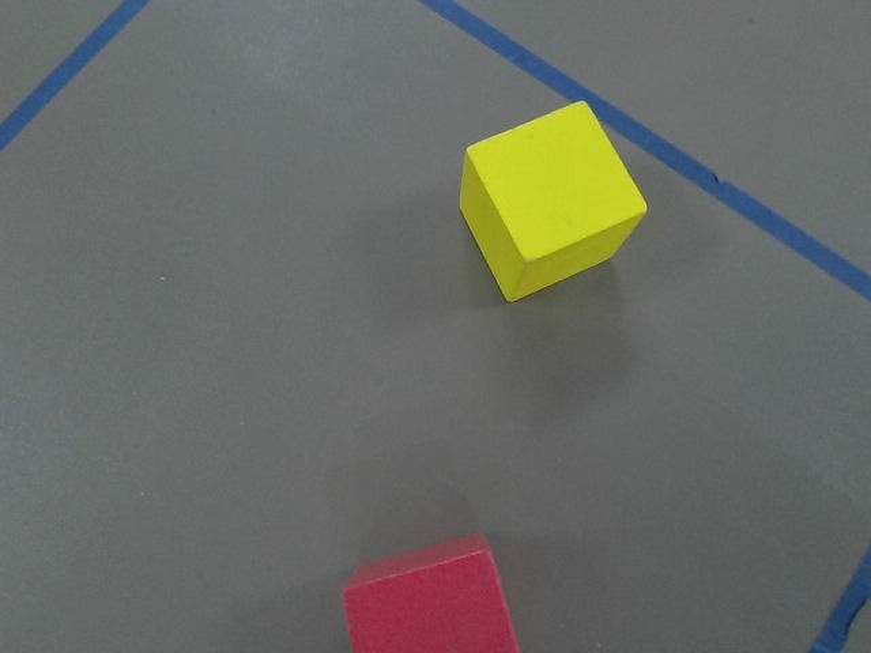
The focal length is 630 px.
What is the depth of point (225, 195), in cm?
28.1
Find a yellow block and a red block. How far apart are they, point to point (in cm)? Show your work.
Yellow block: pixel (551, 200), depth ≈ 22.5 cm
Red block: pixel (429, 599), depth ≈ 20.1 cm
Offset in the image plane ≈ 13.9 cm
Depth offset = 22.5 − 20.1 = 2.4 cm
Distance = √(offset in the image plane² + depth offset²) = √(13.9² + 2.4²) = 14.1 cm
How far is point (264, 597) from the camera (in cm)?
24.5
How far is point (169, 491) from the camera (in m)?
0.253
